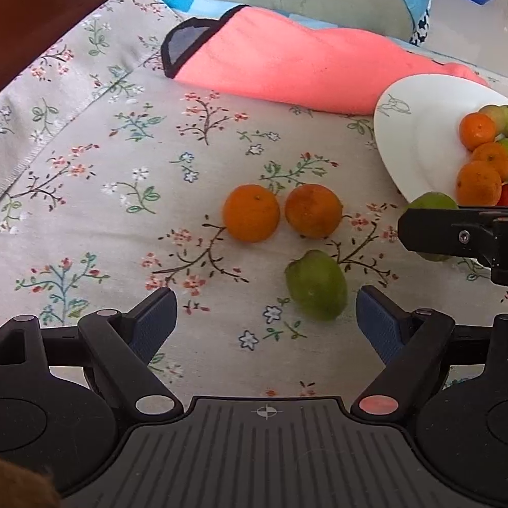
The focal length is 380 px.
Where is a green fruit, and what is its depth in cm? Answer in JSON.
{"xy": [317, 285], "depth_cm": 17.5}
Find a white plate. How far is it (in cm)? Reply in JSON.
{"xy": [419, 112], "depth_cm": 28.2}
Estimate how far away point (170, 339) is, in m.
0.176
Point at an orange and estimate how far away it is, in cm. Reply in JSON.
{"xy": [251, 211], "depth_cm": 19.9}
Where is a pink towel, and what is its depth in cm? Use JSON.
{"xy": [255, 52], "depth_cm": 28.7}
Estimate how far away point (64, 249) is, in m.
0.198
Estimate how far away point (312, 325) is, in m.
0.186
